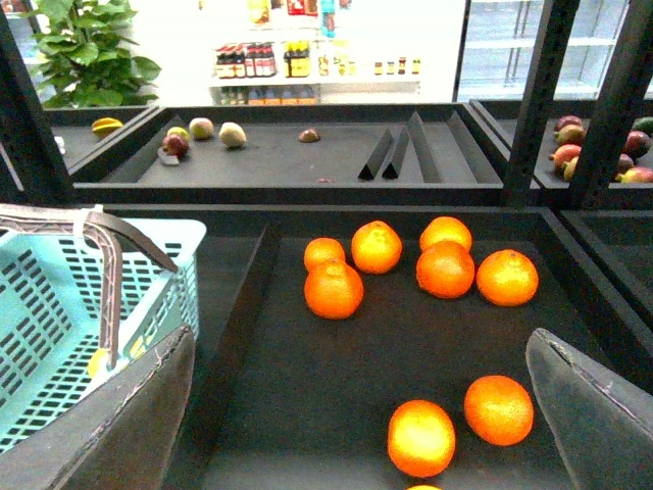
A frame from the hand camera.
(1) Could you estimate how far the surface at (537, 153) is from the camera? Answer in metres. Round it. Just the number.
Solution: 0.81
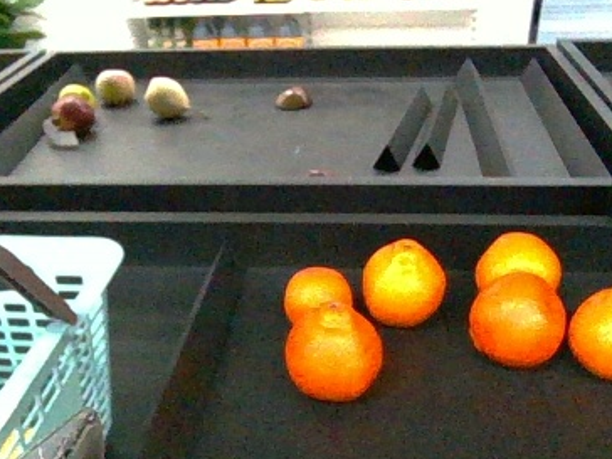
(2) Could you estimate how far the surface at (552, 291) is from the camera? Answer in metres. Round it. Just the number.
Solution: 0.71
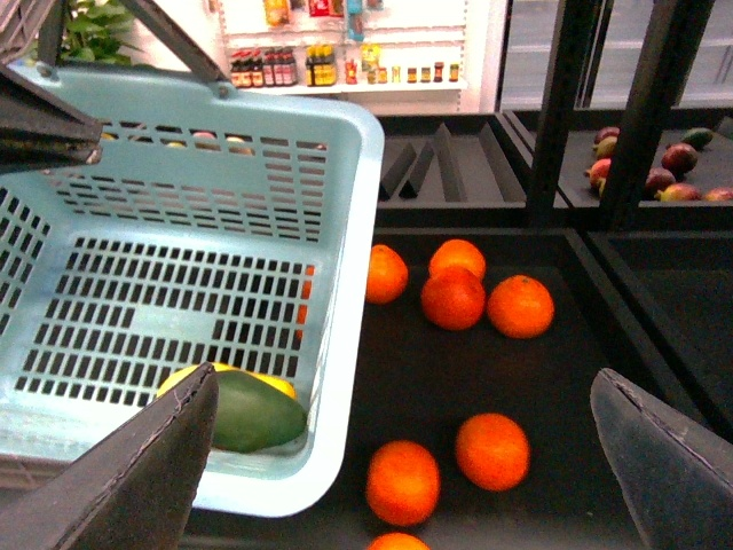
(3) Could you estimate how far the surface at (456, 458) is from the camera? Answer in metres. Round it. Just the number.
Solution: 0.50
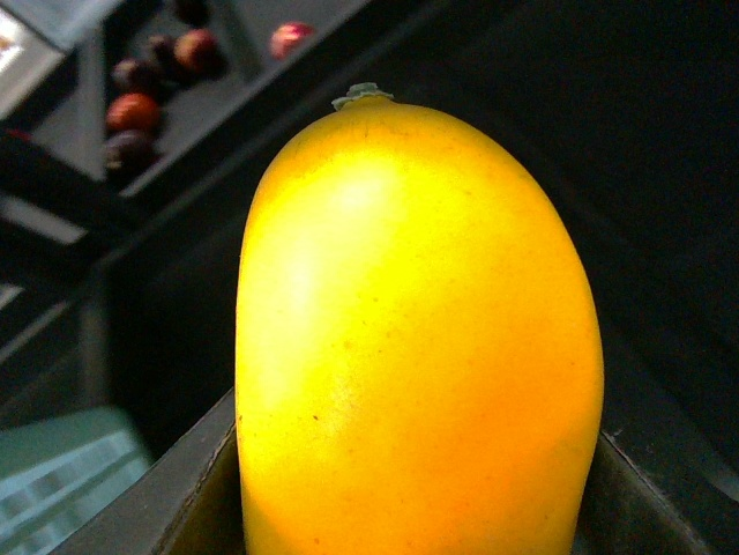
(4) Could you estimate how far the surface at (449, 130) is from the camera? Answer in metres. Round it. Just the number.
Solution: 0.07
